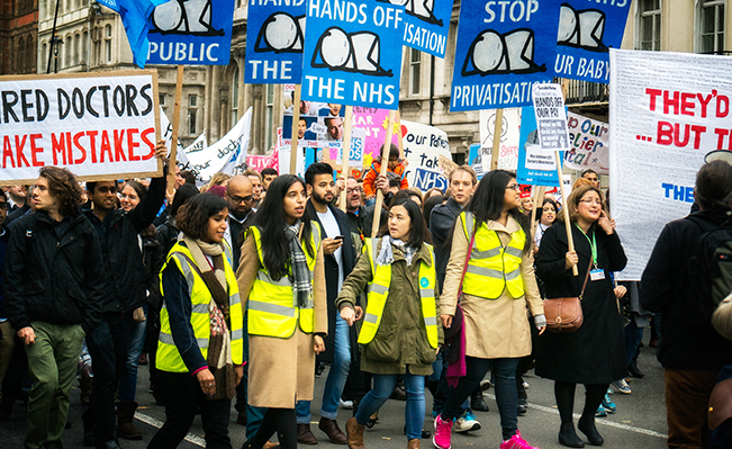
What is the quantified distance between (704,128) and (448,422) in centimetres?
285

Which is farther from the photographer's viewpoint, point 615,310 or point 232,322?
point 615,310

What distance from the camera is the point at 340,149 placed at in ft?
43.0

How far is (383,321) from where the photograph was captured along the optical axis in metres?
6.32

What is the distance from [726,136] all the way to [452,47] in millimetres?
21965

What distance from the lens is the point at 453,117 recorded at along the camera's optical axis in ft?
92.1

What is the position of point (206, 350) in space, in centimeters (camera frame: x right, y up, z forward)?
(-93, -73, 512)

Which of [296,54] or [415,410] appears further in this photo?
[296,54]

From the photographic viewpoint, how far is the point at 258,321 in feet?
18.2

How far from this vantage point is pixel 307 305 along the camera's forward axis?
566 centimetres

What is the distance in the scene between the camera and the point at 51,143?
6688mm

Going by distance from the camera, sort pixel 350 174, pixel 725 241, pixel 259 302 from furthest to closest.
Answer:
1. pixel 350 174
2. pixel 259 302
3. pixel 725 241

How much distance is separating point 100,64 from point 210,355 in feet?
160

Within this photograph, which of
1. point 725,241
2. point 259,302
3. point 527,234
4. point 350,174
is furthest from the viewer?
point 350,174

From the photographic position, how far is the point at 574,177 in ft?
82.5

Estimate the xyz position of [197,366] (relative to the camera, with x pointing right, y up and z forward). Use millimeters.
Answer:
(-959, -805, 4988)

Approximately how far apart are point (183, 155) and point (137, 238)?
29.5 feet

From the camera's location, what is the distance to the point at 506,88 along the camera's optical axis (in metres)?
8.53

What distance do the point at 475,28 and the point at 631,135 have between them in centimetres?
284

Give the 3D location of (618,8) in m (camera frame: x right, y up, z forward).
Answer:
(2.65, 2.26, 9.19)

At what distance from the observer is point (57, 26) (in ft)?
189

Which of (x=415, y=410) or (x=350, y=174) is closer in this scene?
(x=415, y=410)

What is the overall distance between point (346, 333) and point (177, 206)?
176 centimetres
